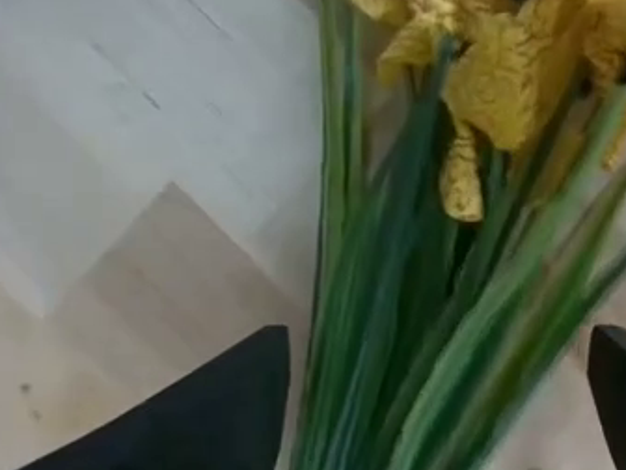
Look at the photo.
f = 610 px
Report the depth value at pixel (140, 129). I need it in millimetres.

132 millimetres.

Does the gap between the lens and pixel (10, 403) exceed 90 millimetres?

Yes.

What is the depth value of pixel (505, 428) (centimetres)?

10.8 centimetres.

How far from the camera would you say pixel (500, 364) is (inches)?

4.1 inches.

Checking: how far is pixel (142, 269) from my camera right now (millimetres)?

133 millimetres.

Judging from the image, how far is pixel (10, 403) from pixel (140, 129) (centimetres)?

6.8 centimetres.

